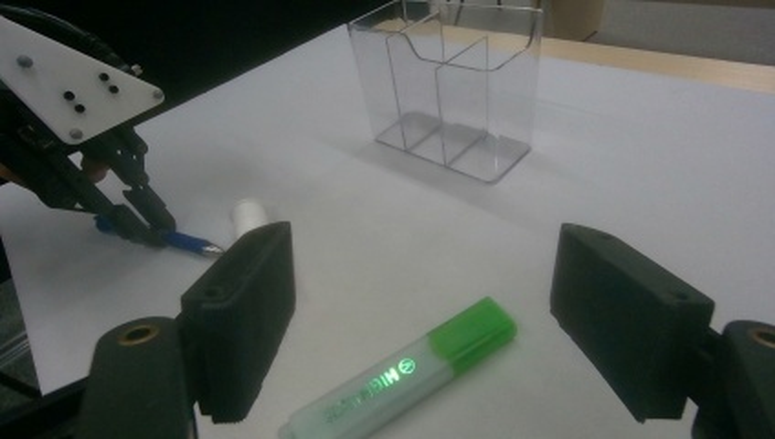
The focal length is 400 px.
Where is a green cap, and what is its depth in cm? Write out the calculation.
Position in the image: (479, 330)
Endpoints: (439, 356), (505, 312)
Size in the image = sqrt((505 - 439)**2 + (356 - 312)**2) = 79 px
Physical size ~ 4.0 cm
Distance = focal length * physical size / size in the image = 400 * 4.0 / 79 = 20.3 cm
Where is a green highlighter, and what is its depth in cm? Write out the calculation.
Position in the image: (370, 399)
Endpoints: (384, 358), (412, 405)
Size in the image = sqrt((412 - 384)**2 + (405 - 358)**2) = 55 px
Physical size ~ 2.4 cm
Distance = focal length * physical size / size in the image = 400 * 2.4 / 55 = 17.5 cm
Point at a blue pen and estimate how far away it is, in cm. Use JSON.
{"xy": [178, 240], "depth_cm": 29.1}
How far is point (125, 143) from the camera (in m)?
0.280
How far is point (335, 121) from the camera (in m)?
0.402
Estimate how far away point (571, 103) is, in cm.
35.1
